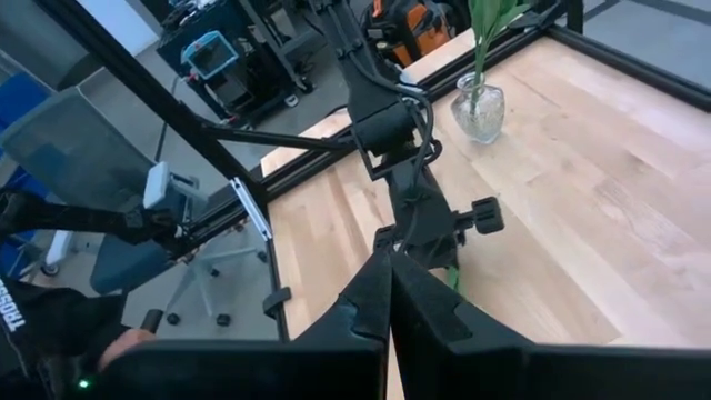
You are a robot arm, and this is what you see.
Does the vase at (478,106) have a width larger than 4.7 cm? Yes.
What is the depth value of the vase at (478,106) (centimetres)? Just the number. 60.8
